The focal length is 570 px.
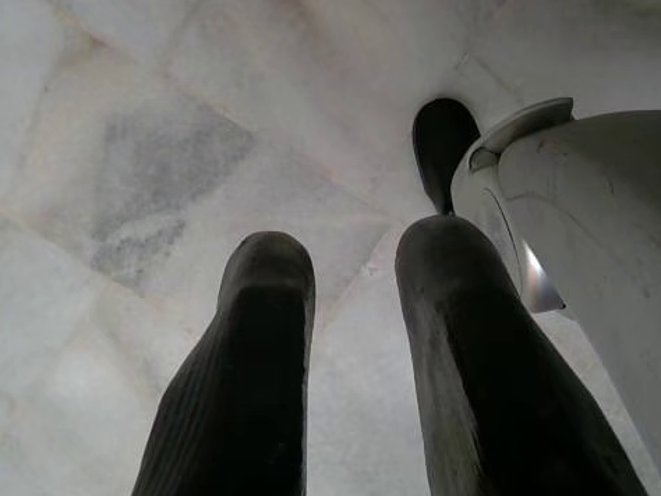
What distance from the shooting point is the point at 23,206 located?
27.35 inches

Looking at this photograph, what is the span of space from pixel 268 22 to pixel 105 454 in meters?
0.590

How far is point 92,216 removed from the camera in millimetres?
684

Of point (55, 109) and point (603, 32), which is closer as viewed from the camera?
point (603, 32)

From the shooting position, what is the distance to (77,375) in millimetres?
732

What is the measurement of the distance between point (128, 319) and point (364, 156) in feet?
1.172

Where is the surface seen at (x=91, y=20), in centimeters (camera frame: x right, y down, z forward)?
(-27.5, -26.2, 63.3)

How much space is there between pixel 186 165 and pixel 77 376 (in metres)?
0.321

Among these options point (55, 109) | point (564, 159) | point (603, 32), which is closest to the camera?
point (564, 159)

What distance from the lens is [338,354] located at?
67.5 centimetres

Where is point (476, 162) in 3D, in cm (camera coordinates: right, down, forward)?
(9.3, -5.4, 35.9)

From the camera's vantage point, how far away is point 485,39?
1.922ft

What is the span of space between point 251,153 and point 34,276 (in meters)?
0.330

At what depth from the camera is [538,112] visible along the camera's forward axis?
30.2cm

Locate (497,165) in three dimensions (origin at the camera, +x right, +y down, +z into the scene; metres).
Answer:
(0.094, -0.047, 0.319)

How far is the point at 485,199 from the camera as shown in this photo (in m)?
0.358

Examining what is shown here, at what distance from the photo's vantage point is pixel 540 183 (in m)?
0.202

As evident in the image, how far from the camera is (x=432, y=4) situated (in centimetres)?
58.6

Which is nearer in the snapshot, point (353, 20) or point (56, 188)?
point (353, 20)

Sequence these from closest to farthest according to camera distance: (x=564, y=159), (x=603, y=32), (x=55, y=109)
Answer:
1. (x=564, y=159)
2. (x=603, y=32)
3. (x=55, y=109)

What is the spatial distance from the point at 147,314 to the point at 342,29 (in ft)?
1.348

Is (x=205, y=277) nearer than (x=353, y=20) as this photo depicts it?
No

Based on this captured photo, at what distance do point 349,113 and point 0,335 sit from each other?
54.0 centimetres
